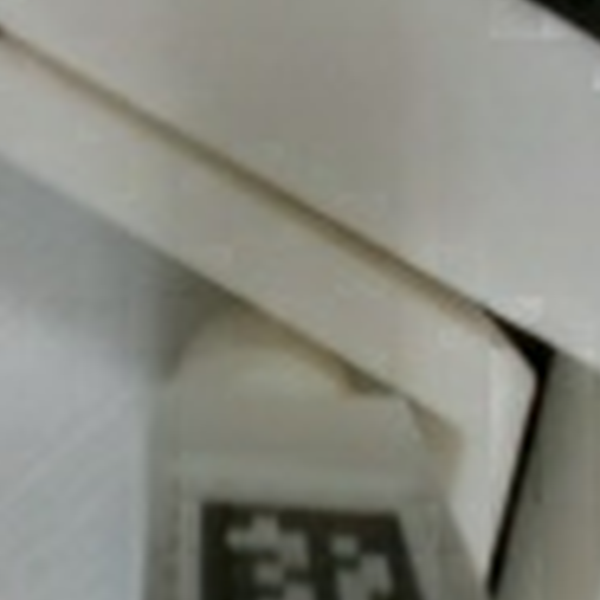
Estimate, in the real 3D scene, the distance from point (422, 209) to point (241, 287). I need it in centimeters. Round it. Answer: 2
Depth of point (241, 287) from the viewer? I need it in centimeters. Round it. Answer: 13
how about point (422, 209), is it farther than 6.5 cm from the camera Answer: yep
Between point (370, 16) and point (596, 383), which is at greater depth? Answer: point (596, 383)
